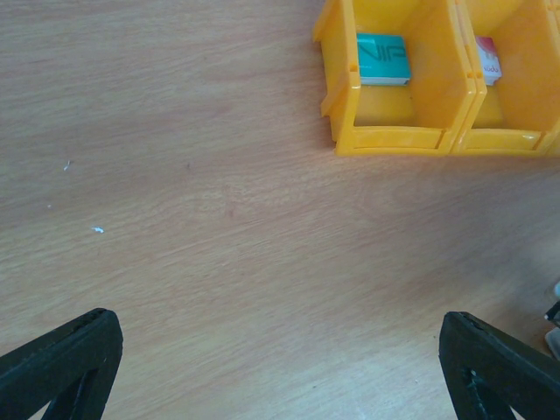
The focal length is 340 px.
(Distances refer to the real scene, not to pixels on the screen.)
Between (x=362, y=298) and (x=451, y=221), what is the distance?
13.0 cm

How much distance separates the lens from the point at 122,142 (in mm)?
303

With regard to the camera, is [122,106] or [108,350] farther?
[122,106]

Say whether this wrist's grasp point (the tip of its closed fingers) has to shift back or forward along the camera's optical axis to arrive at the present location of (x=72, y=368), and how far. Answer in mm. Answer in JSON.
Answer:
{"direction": "back", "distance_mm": 22}

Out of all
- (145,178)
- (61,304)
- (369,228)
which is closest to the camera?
(61,304)

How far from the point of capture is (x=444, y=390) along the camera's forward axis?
1.022ft

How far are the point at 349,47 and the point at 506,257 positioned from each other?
10.71 inches

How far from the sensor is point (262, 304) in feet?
0.969

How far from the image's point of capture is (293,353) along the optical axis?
0.291 m

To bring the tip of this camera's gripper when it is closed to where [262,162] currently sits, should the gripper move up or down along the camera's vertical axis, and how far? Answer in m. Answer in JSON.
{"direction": "up", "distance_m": 0.077}

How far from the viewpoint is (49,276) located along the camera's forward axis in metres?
0.265

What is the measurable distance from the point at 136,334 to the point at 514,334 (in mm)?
357

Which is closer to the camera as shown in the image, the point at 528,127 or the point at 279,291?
the point at 279,291

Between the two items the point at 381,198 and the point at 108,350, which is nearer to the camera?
the point at 108,350

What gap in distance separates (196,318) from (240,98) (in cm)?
21.0

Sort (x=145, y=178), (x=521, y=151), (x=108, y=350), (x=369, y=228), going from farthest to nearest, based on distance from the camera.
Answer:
(x=521, y=151) > (x=369, y=228) > (x=145, y=178) > (x=108, y=350)

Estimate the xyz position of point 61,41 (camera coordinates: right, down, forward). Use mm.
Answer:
(-199, -153, 313)

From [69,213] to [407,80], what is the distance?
0.357 metres

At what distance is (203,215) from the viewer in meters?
0.303

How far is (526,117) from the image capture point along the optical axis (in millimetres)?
373

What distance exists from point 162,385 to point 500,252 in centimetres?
35.2

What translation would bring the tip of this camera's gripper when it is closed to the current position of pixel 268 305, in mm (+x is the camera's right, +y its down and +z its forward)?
(-8, 51, 201)

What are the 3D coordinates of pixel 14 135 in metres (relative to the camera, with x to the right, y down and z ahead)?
(-0.221, -0.061, 0.285)

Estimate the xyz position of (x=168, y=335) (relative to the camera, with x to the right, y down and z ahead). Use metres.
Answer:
(-0.087, 0.103, 0.274)

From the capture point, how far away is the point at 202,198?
306 millimetres

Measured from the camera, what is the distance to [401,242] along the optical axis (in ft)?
1.108

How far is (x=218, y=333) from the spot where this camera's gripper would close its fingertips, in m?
0.205
